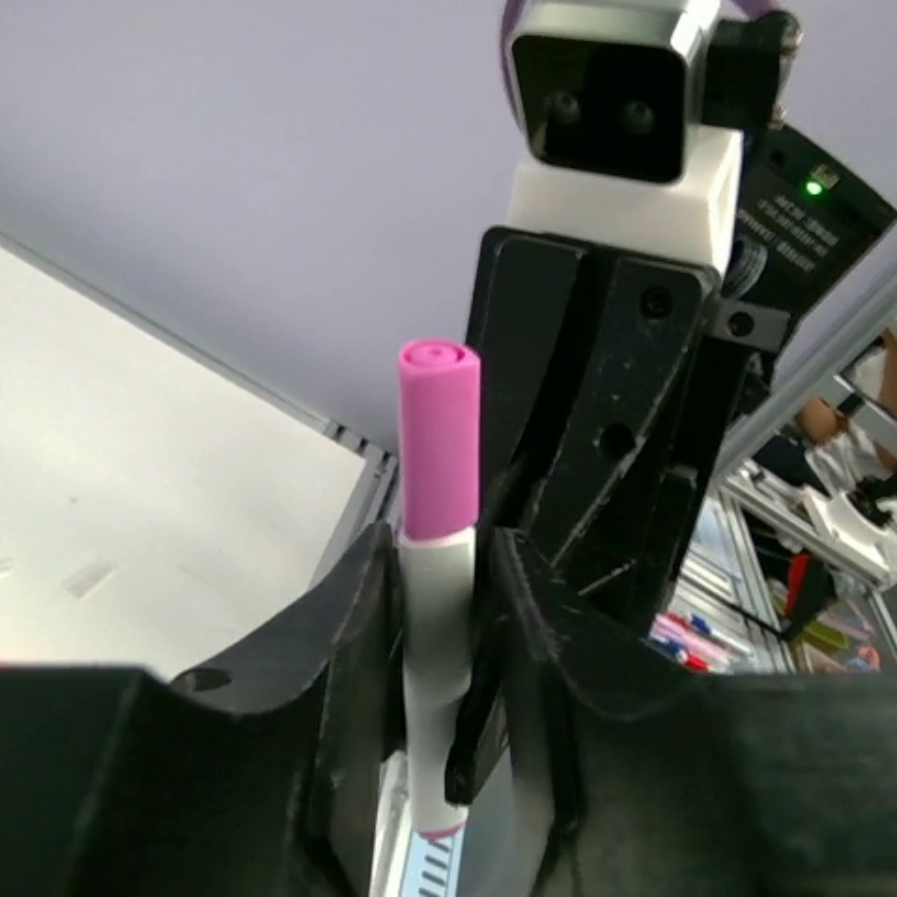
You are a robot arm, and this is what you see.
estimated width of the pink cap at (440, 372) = 1.2 cm.
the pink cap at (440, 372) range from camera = 10.3 cm.
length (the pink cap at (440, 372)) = 3.1 cm.
